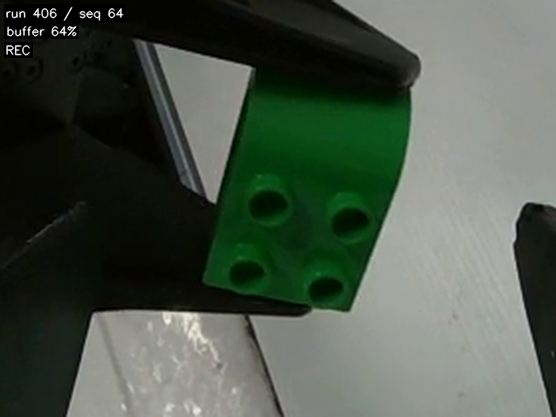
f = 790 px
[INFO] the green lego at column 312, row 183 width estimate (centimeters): 3.1
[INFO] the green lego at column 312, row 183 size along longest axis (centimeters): 4.4
